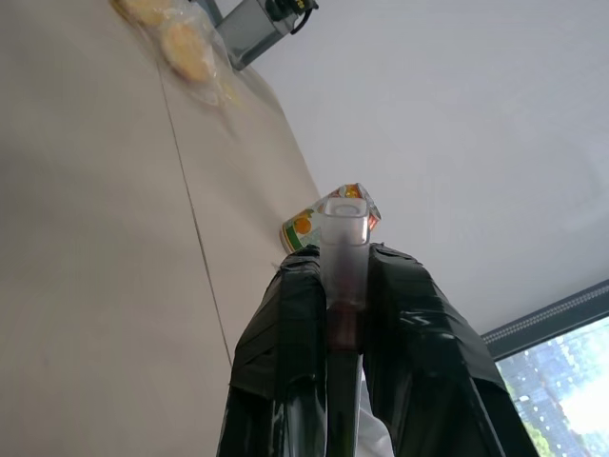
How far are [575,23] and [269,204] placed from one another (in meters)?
0.830

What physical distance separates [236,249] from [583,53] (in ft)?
2.984

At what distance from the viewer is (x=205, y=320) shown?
250 millimetres

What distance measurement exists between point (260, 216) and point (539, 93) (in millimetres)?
737

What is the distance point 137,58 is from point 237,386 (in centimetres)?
40.6

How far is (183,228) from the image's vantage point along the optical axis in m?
0.287

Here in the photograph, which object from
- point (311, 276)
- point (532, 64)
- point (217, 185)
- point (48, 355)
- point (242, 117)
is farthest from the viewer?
point (532, 64)

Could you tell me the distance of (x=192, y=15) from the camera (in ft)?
1.319

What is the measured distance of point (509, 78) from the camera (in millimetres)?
815

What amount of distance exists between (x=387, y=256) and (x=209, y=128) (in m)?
0.399

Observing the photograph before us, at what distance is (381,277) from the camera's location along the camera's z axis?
0.247ft

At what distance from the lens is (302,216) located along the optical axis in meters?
0.436

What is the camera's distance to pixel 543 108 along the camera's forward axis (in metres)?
0.806

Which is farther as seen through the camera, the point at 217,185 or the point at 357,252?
the point at 217,185

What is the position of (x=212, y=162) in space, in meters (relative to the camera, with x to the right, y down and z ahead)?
(-0.092, -0.070, 0.395)

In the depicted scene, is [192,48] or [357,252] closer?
[357,252]

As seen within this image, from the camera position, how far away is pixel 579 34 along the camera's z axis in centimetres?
80.7

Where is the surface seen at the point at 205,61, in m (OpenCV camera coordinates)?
(-0.109, -0.192, 0.428)

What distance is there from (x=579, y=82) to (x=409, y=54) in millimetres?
369

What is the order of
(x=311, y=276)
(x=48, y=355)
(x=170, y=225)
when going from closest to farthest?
(x=311, y=276)
(x=48, y=355)
(x=170, y=225)

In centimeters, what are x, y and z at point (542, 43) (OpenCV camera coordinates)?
(53.3, -40.7, 81.5)

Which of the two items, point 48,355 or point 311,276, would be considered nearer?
point 311,276

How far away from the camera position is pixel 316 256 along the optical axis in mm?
90
